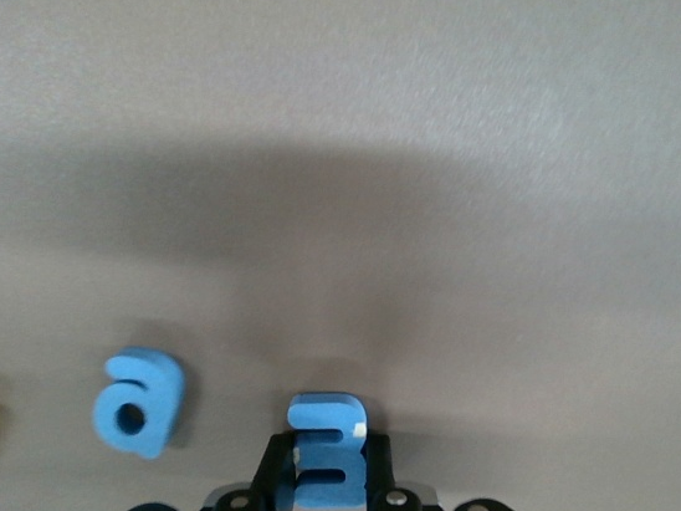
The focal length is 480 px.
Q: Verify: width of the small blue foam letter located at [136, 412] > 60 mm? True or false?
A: False
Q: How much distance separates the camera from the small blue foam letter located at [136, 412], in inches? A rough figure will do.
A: 6
